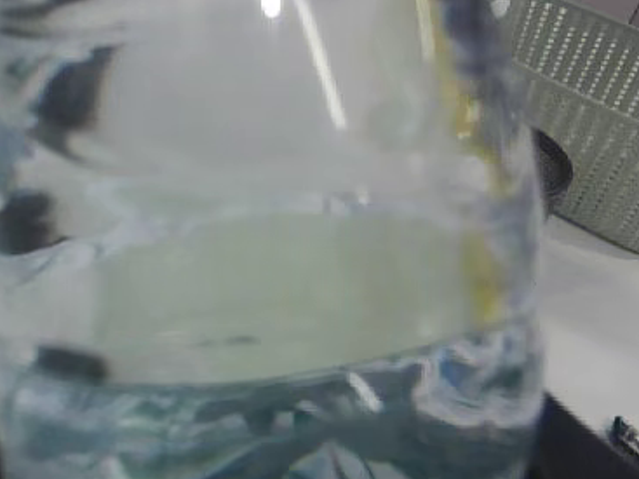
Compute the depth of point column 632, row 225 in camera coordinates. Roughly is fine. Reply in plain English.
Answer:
I'd say 59 centimetres.
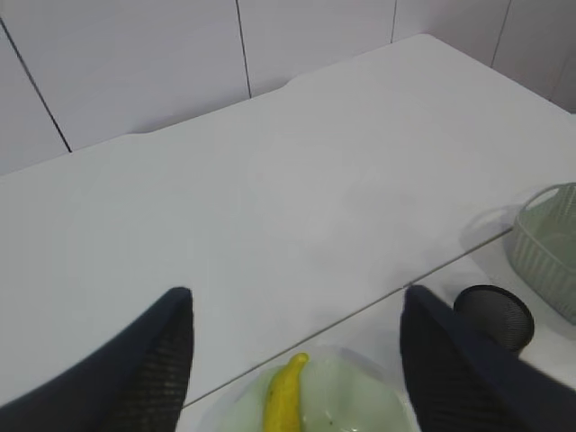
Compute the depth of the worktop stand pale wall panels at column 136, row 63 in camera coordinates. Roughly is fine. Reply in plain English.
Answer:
I'd say 85 centimetres.
